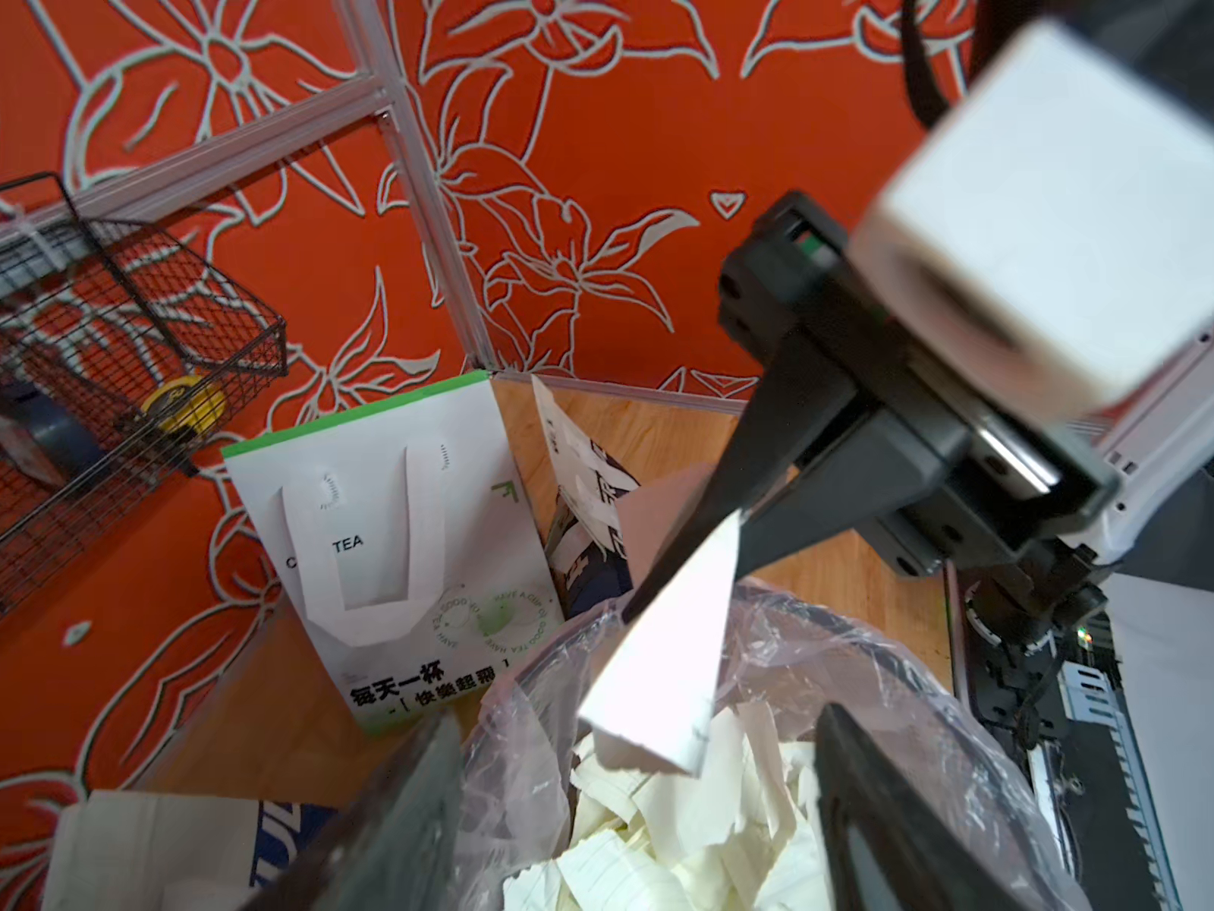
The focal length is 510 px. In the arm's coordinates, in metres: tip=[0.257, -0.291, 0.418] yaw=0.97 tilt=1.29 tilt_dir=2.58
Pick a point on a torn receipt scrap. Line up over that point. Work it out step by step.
Torn receipt scrap: at (717, 843)
Going straight down, the gripper lands at: (638, 729)
Gap right in the picture ≈ 0.013 m
Gap up in the picture ≈ 0.023 m (measured in the arm's xy plane; from this camera angle, the point appears below the landing spot)
Picture right, in the arm's axes = (cos(yaw), sin(yaw)) = (cos(0.97), sin(0.97)) = (0.565, 0.825)
Picture up, in the arm's axes = (-sin(yaw), cos(yaw)) = (-0.825, 0.565)
Move = gap right × picture right + gap up × picture up = 0.013 × (0.565, 0.825) + 0.023 × (-0.825, 0.565) = (-0.012, 0.024) m
Target = tip + move = (0.257, -0.291) + (-0.012, 0.024) = (0.245, -0.267) m
Distance to move = √((-0.012)² + 0.024²) = 0.027 m
Lined up already (within 0.02 m)? 0.027 ≥ 0.02, so no
